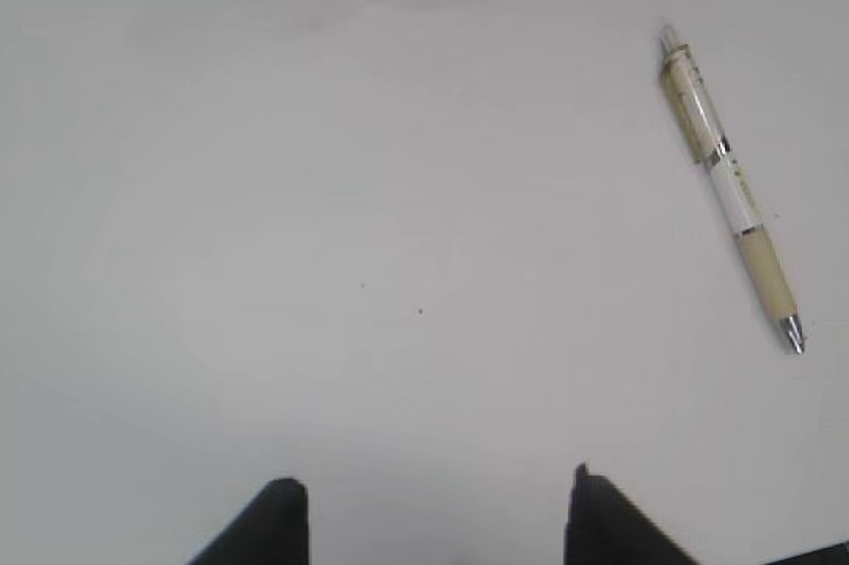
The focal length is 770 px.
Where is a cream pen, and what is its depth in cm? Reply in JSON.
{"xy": [727, 182], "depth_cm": 32.4}
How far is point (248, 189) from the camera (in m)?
0.316
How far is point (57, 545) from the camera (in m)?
0.295
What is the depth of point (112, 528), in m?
0.298
